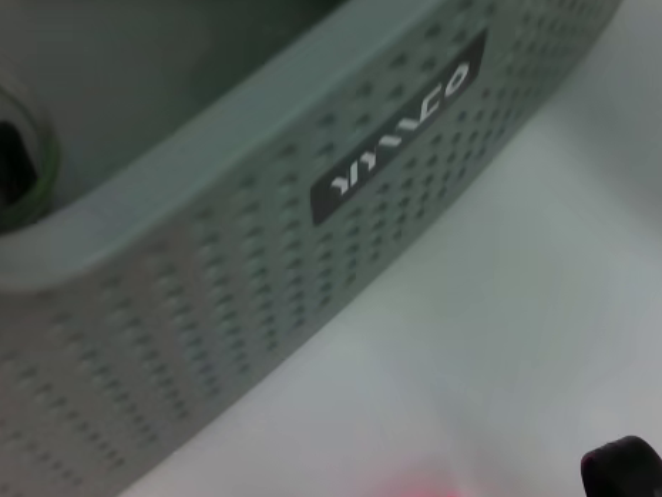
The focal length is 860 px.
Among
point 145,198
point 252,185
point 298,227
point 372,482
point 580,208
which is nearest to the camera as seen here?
point 145,198

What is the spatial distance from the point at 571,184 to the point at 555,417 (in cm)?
8.6

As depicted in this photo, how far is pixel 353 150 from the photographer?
0.618ft

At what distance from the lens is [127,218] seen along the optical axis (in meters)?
0.131

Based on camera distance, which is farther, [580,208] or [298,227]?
[580,208]

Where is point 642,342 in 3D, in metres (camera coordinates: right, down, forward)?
(0.104, 0.031, 0.290)

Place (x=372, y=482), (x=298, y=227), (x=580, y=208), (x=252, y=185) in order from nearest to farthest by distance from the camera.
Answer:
(x=252, y=185) < (x=298, y=227) < (x=372, y=482) < (x=580, y=208)

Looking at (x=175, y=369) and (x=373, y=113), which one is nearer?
(x=373, y=113)

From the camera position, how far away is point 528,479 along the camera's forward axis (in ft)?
0.891

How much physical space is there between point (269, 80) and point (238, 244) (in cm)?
4.9

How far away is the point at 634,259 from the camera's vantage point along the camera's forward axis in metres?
0.302

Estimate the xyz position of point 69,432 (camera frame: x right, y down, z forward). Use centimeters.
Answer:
(-5.7, 4.0, 19.1)

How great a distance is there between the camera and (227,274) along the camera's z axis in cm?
18.8

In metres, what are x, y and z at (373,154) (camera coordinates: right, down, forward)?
(0.010, -0.022, 0.199)

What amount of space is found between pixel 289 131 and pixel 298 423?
0.463 ft

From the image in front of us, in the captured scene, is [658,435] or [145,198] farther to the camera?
[658,435]

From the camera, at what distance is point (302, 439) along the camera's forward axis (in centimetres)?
27.5

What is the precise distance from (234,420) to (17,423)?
11.2cm

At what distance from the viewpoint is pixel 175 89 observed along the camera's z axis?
0.324 meters

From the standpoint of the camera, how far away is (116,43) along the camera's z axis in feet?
1.090

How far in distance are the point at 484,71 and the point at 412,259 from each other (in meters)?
0.094

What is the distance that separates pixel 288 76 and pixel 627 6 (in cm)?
25.0

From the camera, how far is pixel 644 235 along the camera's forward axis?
30.6cm
